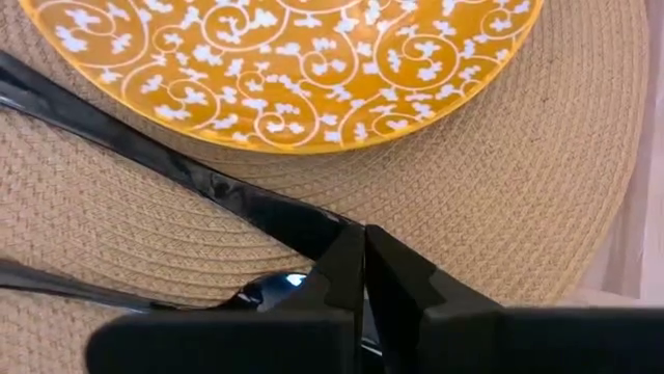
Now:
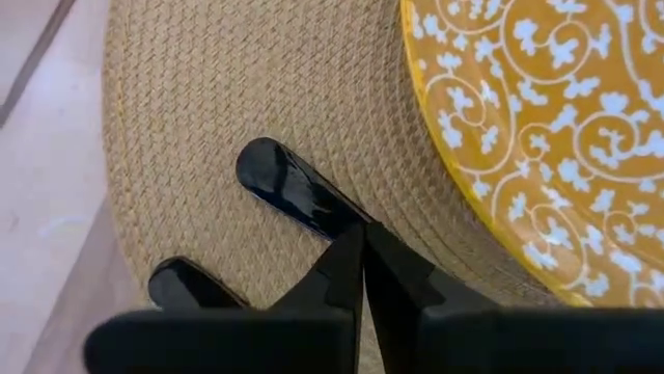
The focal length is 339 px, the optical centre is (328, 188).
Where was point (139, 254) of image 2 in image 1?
out of view
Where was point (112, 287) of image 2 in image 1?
out of view
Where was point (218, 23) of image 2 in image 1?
out of view
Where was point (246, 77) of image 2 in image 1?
out of view
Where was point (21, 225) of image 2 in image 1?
out of view
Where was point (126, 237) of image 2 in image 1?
out of view
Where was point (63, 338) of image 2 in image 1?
out of view
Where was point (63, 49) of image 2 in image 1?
out of view
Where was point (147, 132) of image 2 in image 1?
out of view
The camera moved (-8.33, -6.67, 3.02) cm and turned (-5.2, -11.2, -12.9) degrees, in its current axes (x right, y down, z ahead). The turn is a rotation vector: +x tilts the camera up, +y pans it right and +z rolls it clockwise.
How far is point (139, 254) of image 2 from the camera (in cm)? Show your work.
In image 1: out of view, so can't triangulate
Estimated depth ≈ 12.0 cm
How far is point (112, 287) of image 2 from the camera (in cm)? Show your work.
In image 1: out of view, so can't triangulate
Estimated depth ≈ 12.1 cm
